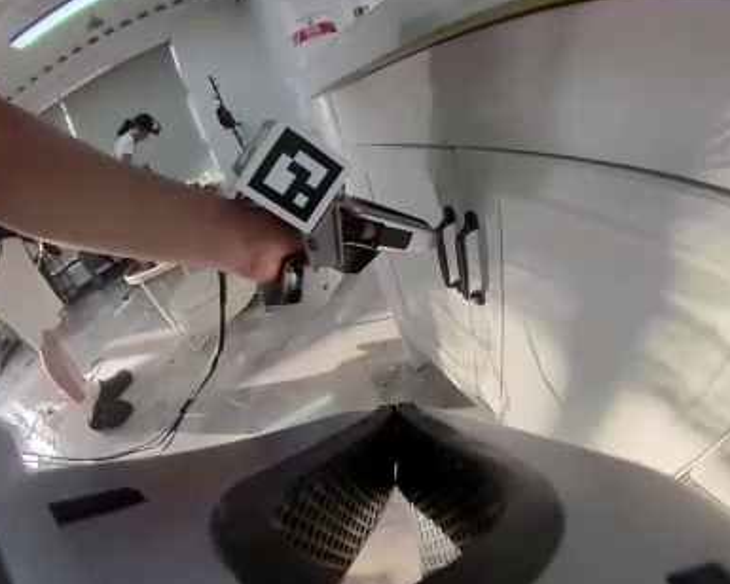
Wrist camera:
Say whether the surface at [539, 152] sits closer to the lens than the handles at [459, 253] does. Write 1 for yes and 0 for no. 1
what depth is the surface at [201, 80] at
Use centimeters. 299.1 cm
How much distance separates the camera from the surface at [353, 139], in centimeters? 43.4 cm
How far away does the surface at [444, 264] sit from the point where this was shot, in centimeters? 34.9 cm
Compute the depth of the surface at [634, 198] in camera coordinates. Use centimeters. 11.4 cm
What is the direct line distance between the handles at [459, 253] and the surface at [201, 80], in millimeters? 4435 mm
